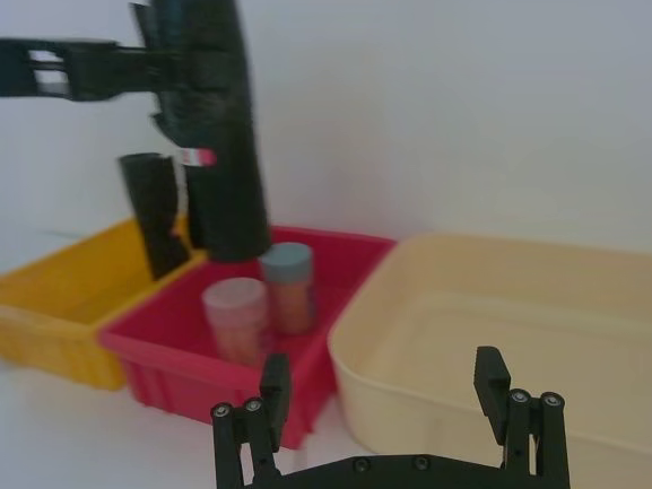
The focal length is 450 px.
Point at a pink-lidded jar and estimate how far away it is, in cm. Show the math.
Pixel: (237, 302)
Edges: (212, 327), (268, 318)
Apparent span = √((268 - 212)² + (327 - 318)²) = 57 px
True span ≈ 4.7 cm
Distance from the camera = focal length · true span / apparent span = 450 · 4.7 / 57 = 37.1 cm
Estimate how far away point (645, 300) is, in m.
0.42
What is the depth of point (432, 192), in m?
0.47
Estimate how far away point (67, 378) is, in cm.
39.7
